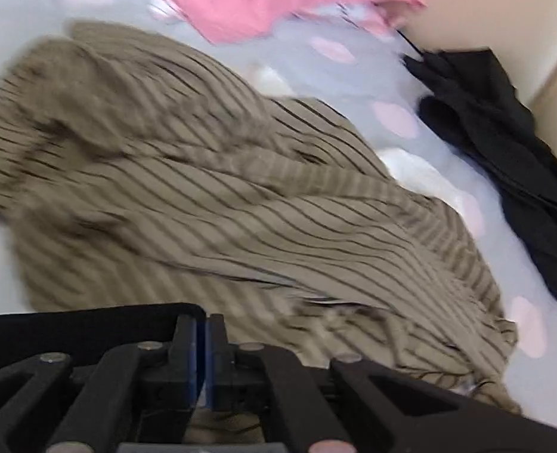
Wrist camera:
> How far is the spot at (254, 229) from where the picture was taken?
The image puts the spot at (254, 229) at a depth of 27.3 cm.
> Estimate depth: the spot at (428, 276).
The estimated depth of the spot at (428, 276) from the camera is 28.5 cm.
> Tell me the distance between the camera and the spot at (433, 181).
From the lens, the spot at (433, 181) is about 45.4 cm away.
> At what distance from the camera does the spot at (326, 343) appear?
The depth of the spot at (326, 343) is 23.5 cm.
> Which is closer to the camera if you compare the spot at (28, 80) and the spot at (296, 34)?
Checking the spot at (28, 80) against the spot at (296, 34), the one with less depth is the spot at (28, 80).
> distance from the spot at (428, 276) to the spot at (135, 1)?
Straight-line distance, the spot at (428, 276) to the spot at (135, 1): 50.5 cm.
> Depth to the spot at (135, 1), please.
The image puts the spot at (135, 1) at a depth of 52.7 cm.
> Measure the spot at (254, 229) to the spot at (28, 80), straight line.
The actual distance between the spot at (254, 229) and the spot at (28, 80) is close to 26.4 cm.
